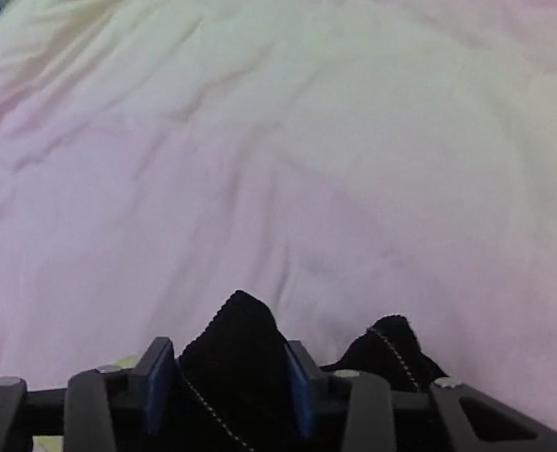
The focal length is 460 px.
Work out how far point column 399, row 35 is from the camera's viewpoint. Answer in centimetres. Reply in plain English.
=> Point column 399, row 35 sits about 35.2 centimeters away.
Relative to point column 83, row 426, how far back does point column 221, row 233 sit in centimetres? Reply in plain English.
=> Around 21.7 centimeters, I think.
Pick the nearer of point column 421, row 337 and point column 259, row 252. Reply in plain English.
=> Point column 421, row 337.
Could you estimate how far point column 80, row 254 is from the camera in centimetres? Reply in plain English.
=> Roughly 29.5 centimeters from the viewpoint.
